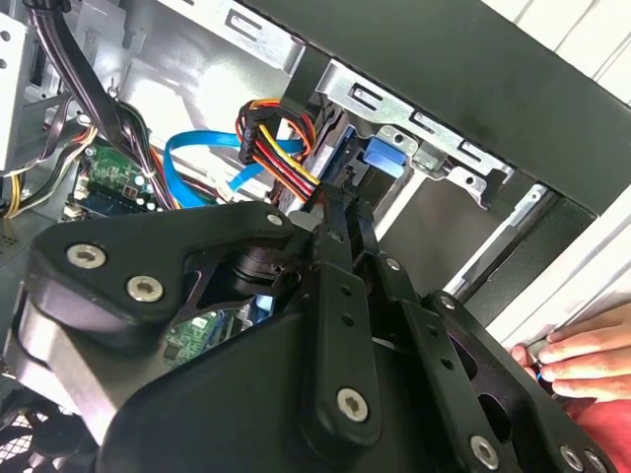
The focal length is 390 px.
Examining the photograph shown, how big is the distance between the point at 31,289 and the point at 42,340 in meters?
0.010

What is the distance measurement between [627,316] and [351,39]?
1.391ft

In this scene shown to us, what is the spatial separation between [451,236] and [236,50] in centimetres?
20.4

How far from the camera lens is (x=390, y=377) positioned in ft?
0.281

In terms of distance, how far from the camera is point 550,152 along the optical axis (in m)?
0.142

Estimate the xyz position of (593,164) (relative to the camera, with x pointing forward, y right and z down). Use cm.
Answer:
(14.4, 10.4, -2.6)

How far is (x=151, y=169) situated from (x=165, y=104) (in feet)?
0.269

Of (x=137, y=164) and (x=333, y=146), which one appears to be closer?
(x=333, y=146)

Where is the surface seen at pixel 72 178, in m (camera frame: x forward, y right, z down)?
(0.327, -0.204, -0.046)

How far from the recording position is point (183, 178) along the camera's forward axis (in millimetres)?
333

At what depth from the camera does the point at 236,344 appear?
0.247 feet

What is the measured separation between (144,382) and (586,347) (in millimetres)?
432

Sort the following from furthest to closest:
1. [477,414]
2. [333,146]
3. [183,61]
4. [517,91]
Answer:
[183,61]
[333,146]
[517,91]
[477,414]

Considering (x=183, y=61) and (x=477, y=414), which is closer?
(x=477, y=414)

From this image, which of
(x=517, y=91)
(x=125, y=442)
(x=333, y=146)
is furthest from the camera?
(x=333, y=146)

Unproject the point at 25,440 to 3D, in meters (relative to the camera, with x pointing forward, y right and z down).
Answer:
(0.332, -0.248, 0.178)

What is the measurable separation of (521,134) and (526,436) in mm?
100

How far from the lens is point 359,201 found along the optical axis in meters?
0.162

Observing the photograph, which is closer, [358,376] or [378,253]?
[358,376]

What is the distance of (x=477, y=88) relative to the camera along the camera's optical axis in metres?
0.132

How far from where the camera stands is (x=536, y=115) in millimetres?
136

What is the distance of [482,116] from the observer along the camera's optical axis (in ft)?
0.449

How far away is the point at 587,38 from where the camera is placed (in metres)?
0.287
